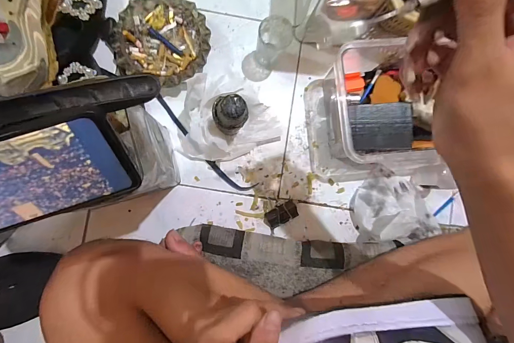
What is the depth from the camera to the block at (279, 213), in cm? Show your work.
Edges: (265, 223), (296, 205)
Physical size parallel to the image plane ≈ 6.0 cm
Size in pixels = √((296 − 265)² + (223 − 205)²) = 36 px
Focal length ≈ 280 px
Depth = focal length × physical size / size in pixels = 280 × 6.0 / 36 = 46.7 cm
